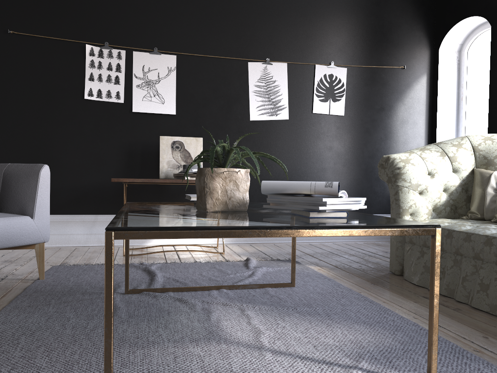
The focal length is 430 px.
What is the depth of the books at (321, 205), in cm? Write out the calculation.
Opposite edges: (271, 203), (364, 203)
Real size ≈ 39.4 cm
Apparent size = 364 - 271 = 93 px
Distance = focal length · real size / apparent size = 430 · 39.4 / 93 = 182.2 cm
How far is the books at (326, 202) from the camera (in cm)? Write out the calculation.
Opposite edges: (266, 198), (364, 201)
Real size ≈ 40.9 cm
Apparent size = √((364 - 266)² + (201 - 198)²) = 98 px
Distance = focal length · real size / apparent size = 430 · 40.9 / 98 = 179.5 cm
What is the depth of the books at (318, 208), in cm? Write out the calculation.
Opposite edges: (271, 205), (366, 206)
Real size ≈ 40.0 cm
Apparent size = √((366 - 271)² + (206 - 205)²) = 95 px
Distance = focal length · real size / apparent size = 430 · 40.0 / 95 = 181.1 cm
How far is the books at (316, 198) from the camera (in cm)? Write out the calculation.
Opposite edges: (267, 197), (366, 199)
Real size ≈ 41.2 cm
Apparent size = √((366 - 267)² + (199 - 197)²) = 99 px
Distance = focal length · real size / apparent size = 430 · 41.2 / 99 = 178.9 cm
